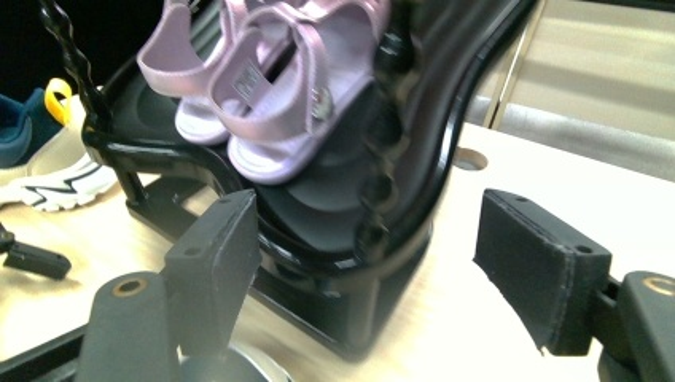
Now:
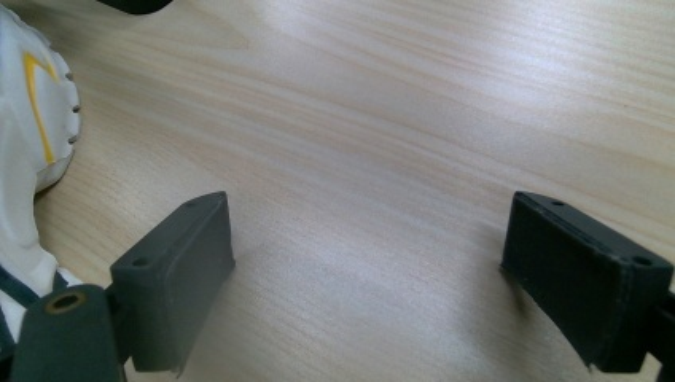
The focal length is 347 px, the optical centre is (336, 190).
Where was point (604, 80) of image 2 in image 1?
out of view
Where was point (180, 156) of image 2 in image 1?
out of view
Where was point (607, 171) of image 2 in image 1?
out of view
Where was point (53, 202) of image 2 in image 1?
out of view
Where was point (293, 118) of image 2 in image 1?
out of view
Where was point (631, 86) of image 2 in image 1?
out of view
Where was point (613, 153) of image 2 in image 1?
out of view
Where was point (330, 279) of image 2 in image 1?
out of view
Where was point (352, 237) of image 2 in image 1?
out of view
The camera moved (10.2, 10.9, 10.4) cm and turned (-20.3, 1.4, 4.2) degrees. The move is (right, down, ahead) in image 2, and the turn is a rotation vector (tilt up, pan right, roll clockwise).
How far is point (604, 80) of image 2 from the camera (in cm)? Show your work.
Same point in image 1: out of view, so can't triangulate
Depth: about 13.5 cm
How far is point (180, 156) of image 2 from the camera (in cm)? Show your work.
Same point in image 1: out of view, so can't triangulate
Depth: about 12.1 cm
